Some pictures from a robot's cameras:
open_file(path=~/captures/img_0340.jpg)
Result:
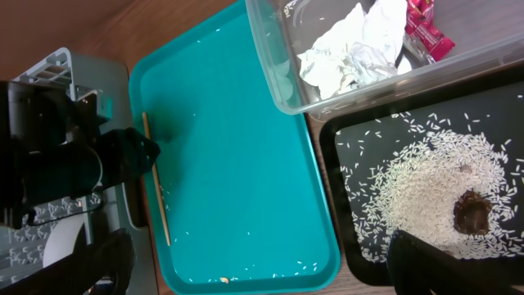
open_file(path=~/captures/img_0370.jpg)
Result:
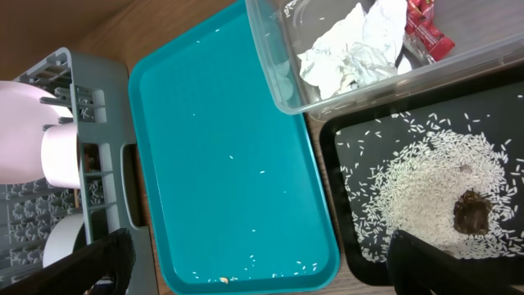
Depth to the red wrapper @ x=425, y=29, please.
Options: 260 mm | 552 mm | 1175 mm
260 mm
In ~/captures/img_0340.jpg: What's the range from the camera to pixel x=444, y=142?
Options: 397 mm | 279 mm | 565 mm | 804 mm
279 mm
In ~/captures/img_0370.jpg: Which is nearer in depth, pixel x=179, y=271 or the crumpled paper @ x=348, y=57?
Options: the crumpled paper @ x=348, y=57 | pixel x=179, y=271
the crumpled paper @ x=348, y=57
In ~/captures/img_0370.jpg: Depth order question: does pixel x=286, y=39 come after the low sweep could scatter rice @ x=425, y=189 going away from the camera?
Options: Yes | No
Yes
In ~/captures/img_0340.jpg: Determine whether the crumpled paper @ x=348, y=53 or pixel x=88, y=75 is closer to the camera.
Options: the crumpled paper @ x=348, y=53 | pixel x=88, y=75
the crumpled paper @ x=348, y=53
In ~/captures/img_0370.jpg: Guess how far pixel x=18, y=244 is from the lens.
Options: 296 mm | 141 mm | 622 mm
622 mm
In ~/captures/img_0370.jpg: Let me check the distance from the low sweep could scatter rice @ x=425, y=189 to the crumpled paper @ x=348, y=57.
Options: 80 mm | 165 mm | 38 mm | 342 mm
165 mm
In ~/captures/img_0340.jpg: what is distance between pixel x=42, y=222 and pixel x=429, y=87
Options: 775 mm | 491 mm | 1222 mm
775 mm
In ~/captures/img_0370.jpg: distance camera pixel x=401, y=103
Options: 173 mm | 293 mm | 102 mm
293 mm
